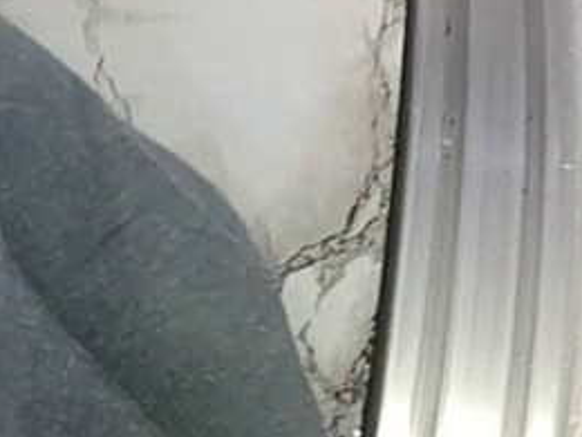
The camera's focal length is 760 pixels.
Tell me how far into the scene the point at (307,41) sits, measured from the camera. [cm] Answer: 22.1
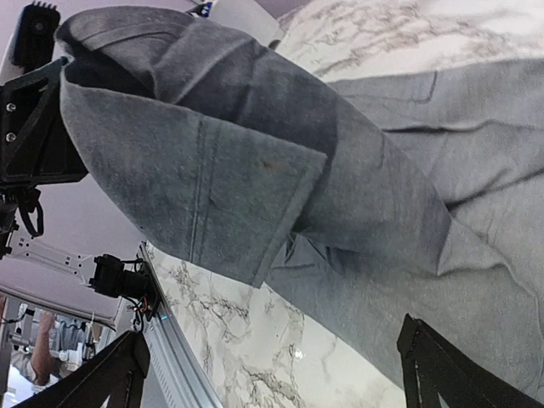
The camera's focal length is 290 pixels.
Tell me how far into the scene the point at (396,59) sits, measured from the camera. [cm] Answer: 29.0
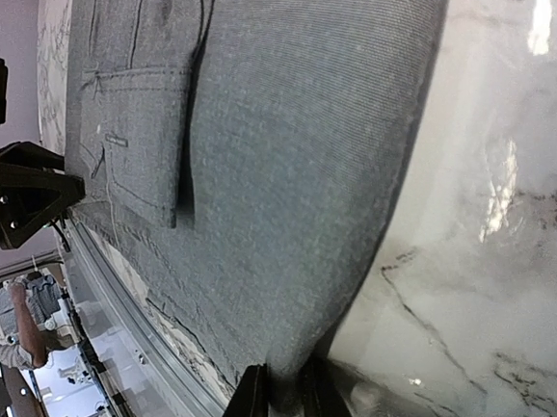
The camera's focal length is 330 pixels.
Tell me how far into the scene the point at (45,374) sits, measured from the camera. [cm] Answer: 291.1
